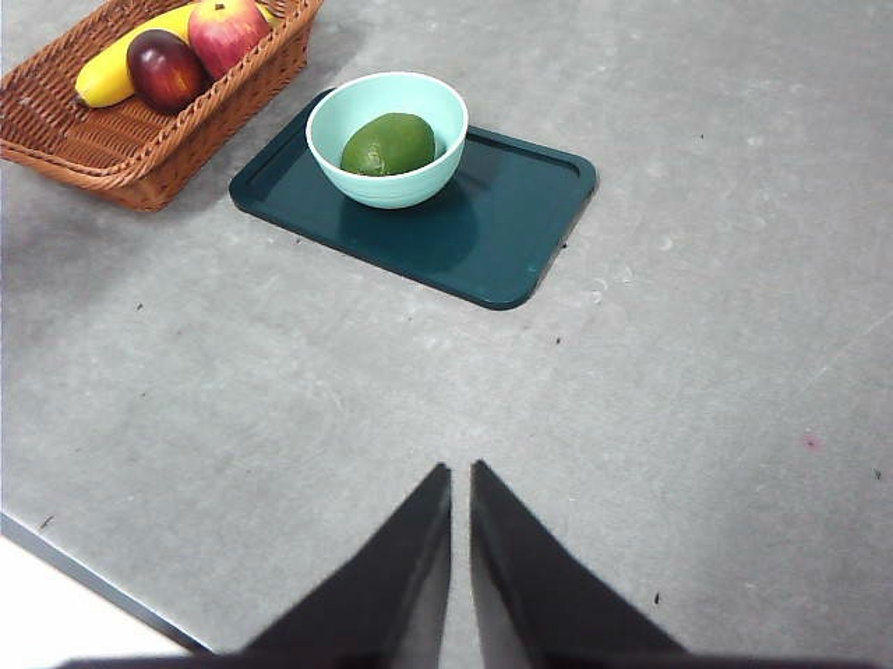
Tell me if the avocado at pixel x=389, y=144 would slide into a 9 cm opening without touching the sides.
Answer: yep
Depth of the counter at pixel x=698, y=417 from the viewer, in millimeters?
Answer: approximately 385 mm
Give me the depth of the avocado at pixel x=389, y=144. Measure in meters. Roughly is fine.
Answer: approximately 0.46 m
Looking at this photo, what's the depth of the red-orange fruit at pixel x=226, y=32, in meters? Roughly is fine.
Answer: approximately 0.53 m
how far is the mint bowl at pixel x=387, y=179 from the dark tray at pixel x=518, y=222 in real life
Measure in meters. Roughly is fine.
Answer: approximately 0.11 m
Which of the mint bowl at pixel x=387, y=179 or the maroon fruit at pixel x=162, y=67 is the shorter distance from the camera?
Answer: the mint bowl
